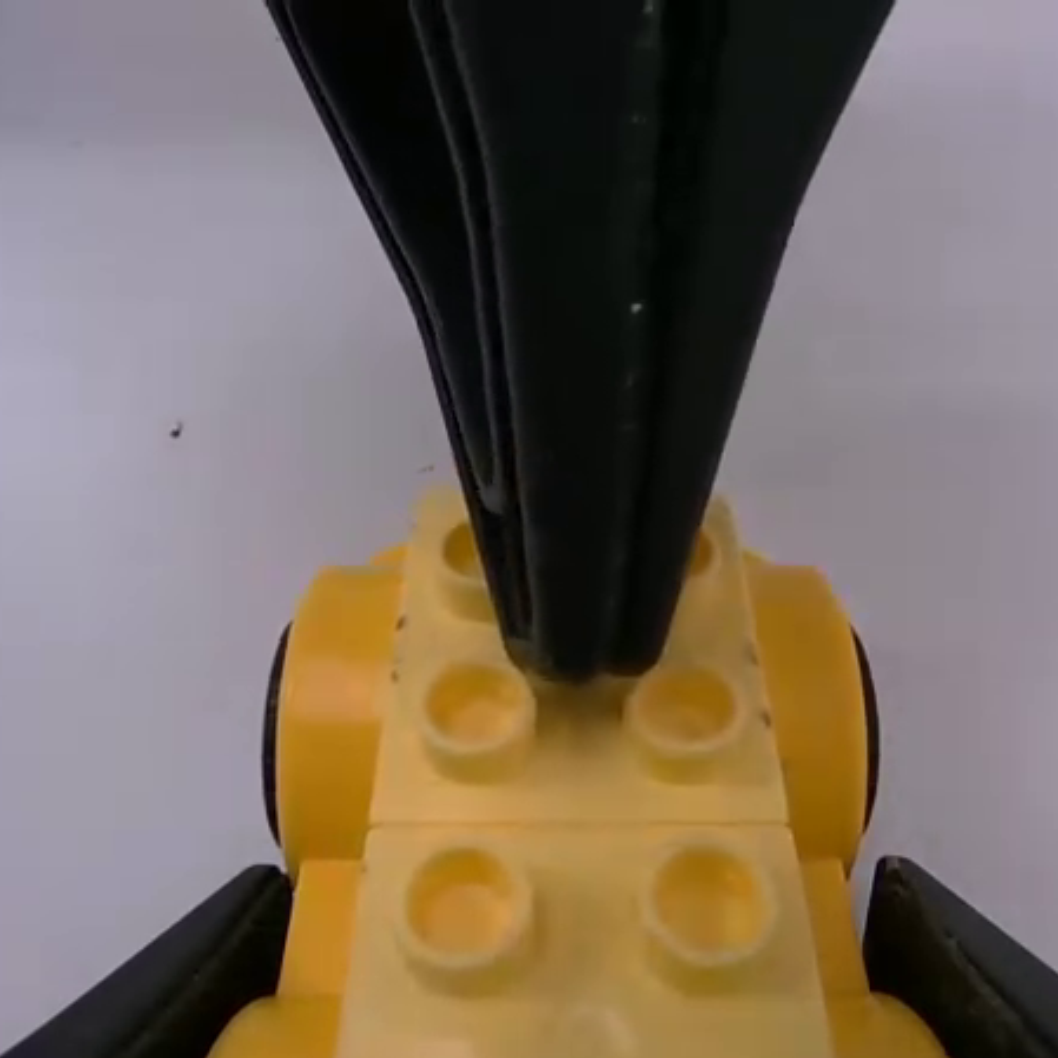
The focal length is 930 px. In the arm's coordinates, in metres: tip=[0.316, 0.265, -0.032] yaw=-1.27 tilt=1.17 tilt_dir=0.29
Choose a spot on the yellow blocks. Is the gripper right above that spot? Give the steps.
Yellow blocks: at (578, 752)
Spot straight below the gripper: (577, 914)
Error right in the picture ≈ -0.001 m
Error up in the picture ≈ 0.000 m
Picture right, in the arm's axes = (cos(yaw), sin(yaw)) = (cos(-1.27), sin(-1.27)) = (0.296, -0.955)
Picture up, in the arm's axes = (-sin(yaw), cos(yaw)) = (0.955, 0.296)
Move = error right * picture right + error up * picture up = -0.001 * (0.296, -0.955) + 0.000 * (0.955, 0.296) = (0.000, 0.001) m
New position = tip + move = (0.316, 0.265) + (0.000, 0.001) = (0.316, 0.266) m
Distance to move = sqrt(0.000^2 + 0.001^2) = 0.001 m
Lined up (within 0.02 m)? 0.001 < 0.02, so yes
